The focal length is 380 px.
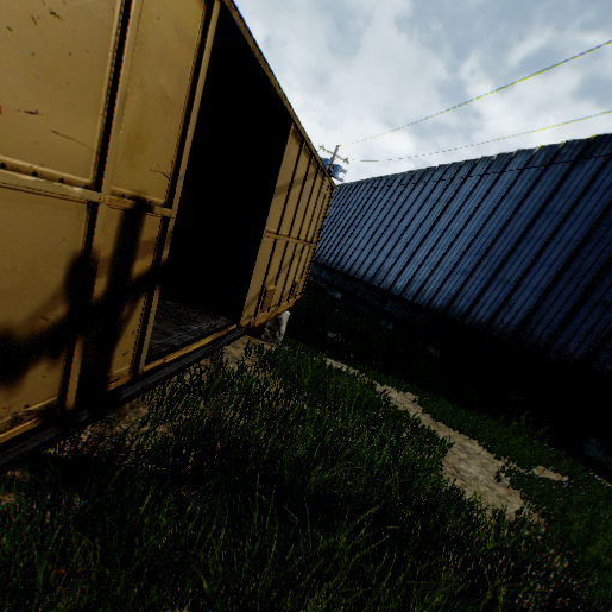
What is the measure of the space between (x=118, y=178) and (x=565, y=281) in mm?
15204

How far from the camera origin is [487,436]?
25.8 feet

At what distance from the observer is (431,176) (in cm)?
2716

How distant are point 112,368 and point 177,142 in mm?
1874

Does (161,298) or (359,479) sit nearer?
(359,479)

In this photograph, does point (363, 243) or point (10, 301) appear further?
point (363, 243)

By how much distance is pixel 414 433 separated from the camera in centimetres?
668

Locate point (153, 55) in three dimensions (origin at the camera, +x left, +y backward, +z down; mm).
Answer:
(956, -2596, -1581)

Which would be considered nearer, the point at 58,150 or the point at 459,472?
the point at 58,150

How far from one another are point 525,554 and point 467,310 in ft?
45.8

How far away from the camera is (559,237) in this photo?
14.8 meters

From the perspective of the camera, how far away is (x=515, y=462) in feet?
24.7

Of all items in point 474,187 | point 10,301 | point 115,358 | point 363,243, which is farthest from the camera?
point 363,243

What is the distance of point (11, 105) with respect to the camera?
6.01ft

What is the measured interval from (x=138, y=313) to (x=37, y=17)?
1.98 metres

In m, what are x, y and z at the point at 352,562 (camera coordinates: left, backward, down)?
(-0.35, -2.66, 1.90)

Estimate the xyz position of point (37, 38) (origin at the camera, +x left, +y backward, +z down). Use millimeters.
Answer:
(1195, -1864, -1188)

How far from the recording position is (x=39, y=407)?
251cm

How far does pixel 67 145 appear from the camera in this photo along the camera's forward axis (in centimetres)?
216

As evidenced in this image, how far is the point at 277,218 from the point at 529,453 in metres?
7.17

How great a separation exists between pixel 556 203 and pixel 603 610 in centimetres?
1620

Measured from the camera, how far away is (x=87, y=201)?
2.41 meters

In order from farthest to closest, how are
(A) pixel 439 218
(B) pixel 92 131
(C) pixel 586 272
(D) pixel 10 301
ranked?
(A) pixel 439 218, (C) pixel 586 272, (B) pixel 92 131, (D) pixel 10 301
